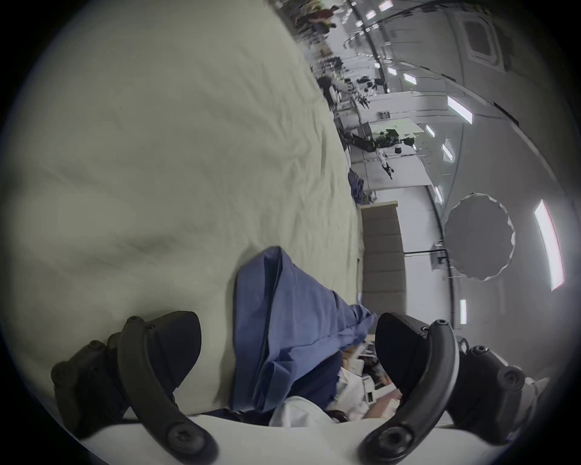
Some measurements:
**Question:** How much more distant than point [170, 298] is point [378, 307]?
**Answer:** 983 mm

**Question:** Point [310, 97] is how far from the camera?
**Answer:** 472 mm

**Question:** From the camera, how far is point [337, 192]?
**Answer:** 579 mm

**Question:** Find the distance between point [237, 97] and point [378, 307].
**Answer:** 1348 mm

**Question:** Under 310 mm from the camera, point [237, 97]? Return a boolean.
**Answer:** True

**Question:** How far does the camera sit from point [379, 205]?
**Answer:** 1464 mm

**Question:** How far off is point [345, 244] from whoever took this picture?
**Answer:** 633 mm

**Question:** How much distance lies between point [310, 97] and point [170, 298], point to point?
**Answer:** 656 mm

